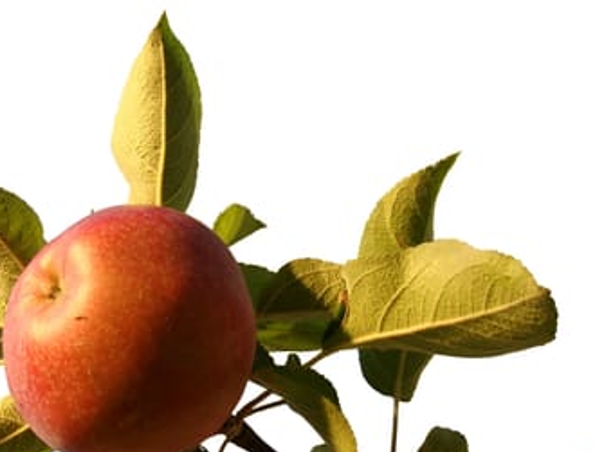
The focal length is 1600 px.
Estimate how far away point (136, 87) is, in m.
0.490
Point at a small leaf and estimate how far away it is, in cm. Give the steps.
Location: (444, 303)
Edges: (348, 301), (554, 307)
Size in pixels = √((554 − 348)² + (307 − 301)²) = 206 px
Physical size ≈ 6.0 cm
Distance from the camera = focal length × physical size / size in pixels = 1600 × 6.0 / 206 = 46.6 cm
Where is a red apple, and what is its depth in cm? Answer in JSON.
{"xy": [128, 337], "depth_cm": 43.4}
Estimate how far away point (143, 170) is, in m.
0.495
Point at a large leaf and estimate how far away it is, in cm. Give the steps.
Location: (392, 238)
Edges: (386, 395), (413, 173)
Size in pixels = √((413 − 386)² + (395 − 173)²) = 224 px
Physical size ≈ 6.9 cm
Distance from the camera = focal length × physical size / size in pixels = 1600 × 6.9 / 224 = 49.3 cm
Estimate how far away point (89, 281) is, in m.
0.441
